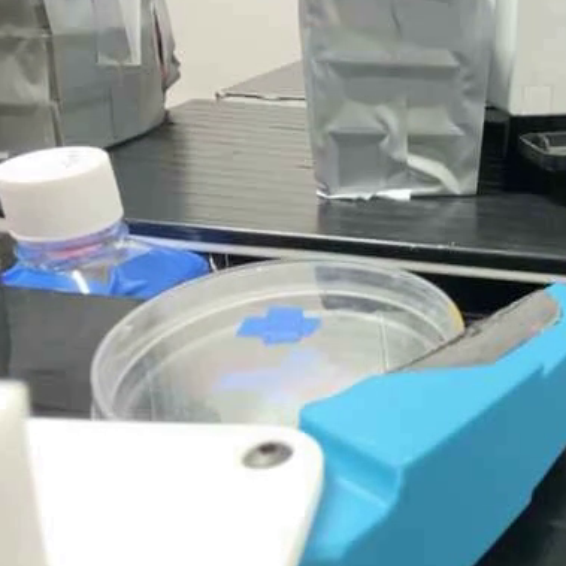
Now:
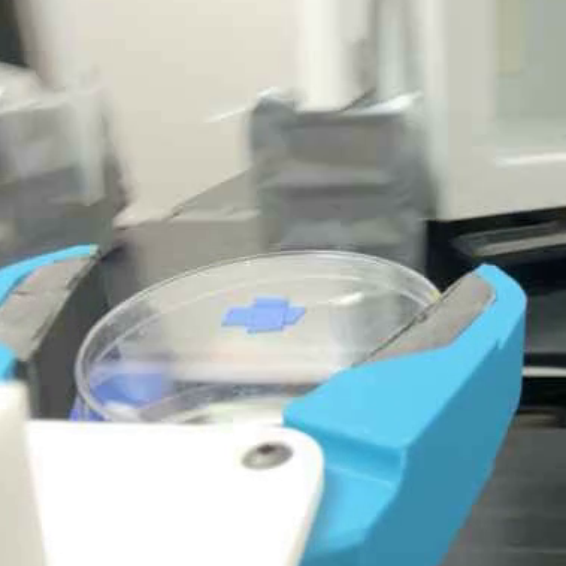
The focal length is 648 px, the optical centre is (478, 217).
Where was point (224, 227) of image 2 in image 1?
[274, 110]
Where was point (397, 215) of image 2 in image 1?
[462, 104]
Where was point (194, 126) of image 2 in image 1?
[247, 9]
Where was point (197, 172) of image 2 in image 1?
[249, 58]
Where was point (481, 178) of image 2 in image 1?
[555, 71]
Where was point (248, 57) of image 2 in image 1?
out of view
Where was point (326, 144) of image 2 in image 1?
[388, 16]
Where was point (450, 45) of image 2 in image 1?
out of view
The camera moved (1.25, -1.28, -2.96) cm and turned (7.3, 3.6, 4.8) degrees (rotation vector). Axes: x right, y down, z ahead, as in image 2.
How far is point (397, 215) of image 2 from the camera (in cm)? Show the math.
In image 1: (462, 104)
Lens distortion: small
With the camera's turn undone = (462, 104) rotated by (-7.3, -3.6, -4.8) degrees = (416, 191)
Parallax in y = 191 − 215 = -24 px
Pixels from centre = 191 − 217 = -26 px
Depth = (focal length × move down − pixels from centre × move ahead) ÷ parallax = (648 × (-1.28) − (-26) × (-2.96)) ÷ (-24) = (-829.44 − 76.96) ÷ (-24) = -906.4 ÷ (-24) = 37.8 cm
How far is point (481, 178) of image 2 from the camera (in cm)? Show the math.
In image 1: (555, 71)
Lens distortion: small
With the camera's turn undone = (555, 71) rotated by (-7.3, -3.6, -4.8) degrees = (504, 152)
Parallax in y = 152 − 178 = -26 px
Pixels from centre = 152 − 217 = -65 px
Depth = (focal length × move down − pixels from centre × move ahead) ÷ parallax = (648 × (-1.28) − (-65) × (-2.96)) ÷ (-26) = (-829.44 − 192.4) ÷ (-26) = -1021.84 ÷ (-26) = 39.3 cm
